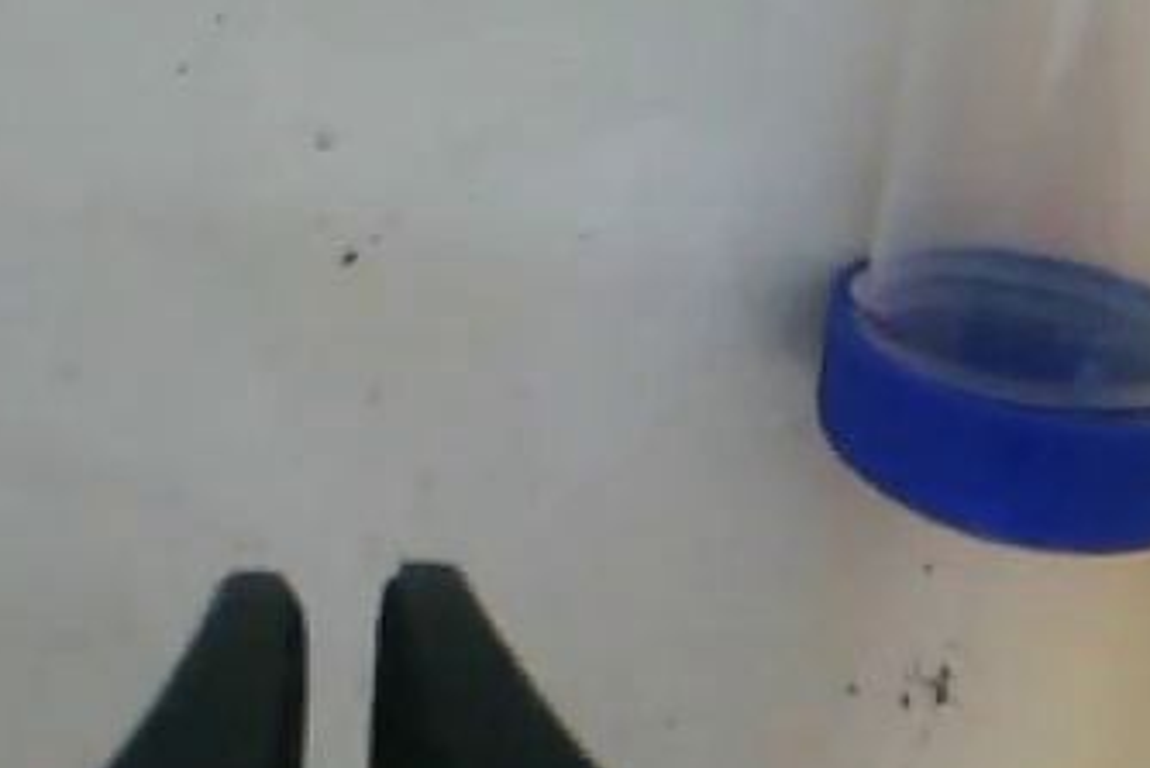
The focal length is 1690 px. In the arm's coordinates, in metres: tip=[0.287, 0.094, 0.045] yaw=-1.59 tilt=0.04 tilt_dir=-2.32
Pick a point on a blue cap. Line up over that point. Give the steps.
Blue cap: pixel (1027, 473)
Where the gripper would land: (328, 404)
Offset right in the image: about 0.054 m
Offset up in the image: about 0.009 m (measured parallel to the ground, though from here the point appears below the landing spot)
Image right, in the arm's axes = (cos(yaw), sin(yaw)) = (cos(-1.59), sin(-1.59)) = (-0.019, -1.000)
Image up, in the arm's axes = (-sin(yaw), cos(yaw)) = (1.000, -0.019)
Move = offset right * image right + offset up * image up = 0.054 * (-0.019, -1.000) + 0.009 * (1.000, -0.019) = (0.008, -0.054) m
New position = tip + move = (0.287, 0.094) + (0.008, -0.054) = (0.295, 0.040) m
Distance to move = sqrt(0.008^2 + (-0.054)^2) = 0.055 m
Lined up before the move (within 0.02 m)? 0.055 >= 0.02, so no
